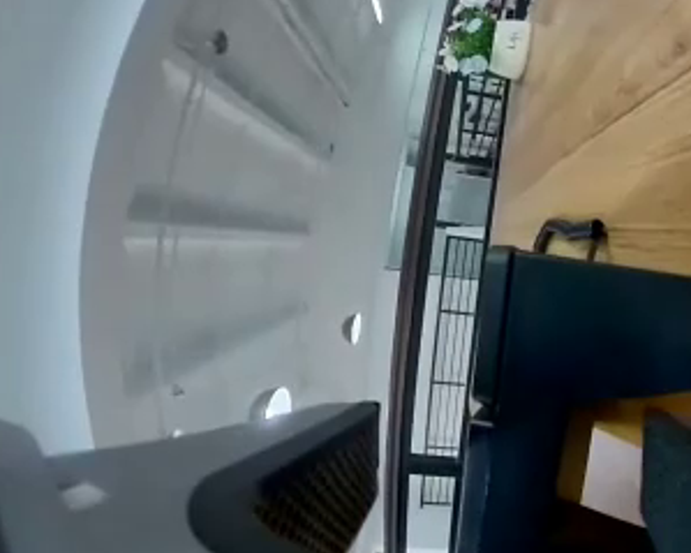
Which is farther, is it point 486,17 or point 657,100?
point 486,17

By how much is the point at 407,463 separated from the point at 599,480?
1012 mm

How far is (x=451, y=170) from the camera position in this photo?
605.2cm

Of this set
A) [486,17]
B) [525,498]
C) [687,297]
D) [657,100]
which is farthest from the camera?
[486,17]

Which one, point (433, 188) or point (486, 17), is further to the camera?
point (433, 188)

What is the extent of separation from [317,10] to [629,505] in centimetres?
596.3

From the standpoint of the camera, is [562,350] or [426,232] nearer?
[562,350]

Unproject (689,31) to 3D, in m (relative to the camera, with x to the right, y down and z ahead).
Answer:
(0.161, -0.130, 0.091)

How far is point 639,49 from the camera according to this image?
144 mm

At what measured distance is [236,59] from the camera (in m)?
3.769

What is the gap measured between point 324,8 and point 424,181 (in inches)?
204.19

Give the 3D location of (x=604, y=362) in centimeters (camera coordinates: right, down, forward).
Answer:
(6.1, 2.3, 6.9)

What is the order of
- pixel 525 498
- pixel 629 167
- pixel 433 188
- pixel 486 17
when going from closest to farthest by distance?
pixel 525 498 → pixel 629 167 → pixel 486 17 → pixel 433 188

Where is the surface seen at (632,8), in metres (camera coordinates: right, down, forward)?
(0.187, -0.202, 0.150)

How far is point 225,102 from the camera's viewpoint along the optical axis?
394.3 cm

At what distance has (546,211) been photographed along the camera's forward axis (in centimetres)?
33.9

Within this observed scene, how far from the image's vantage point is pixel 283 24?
13.868 ft

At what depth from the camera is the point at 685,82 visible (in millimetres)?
100

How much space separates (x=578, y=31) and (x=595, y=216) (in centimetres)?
23.7

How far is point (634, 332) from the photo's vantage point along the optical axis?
0.063 metres

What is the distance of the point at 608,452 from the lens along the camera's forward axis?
0.152 meters

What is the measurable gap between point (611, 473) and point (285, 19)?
5314 millimetres

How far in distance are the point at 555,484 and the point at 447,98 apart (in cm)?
103.4
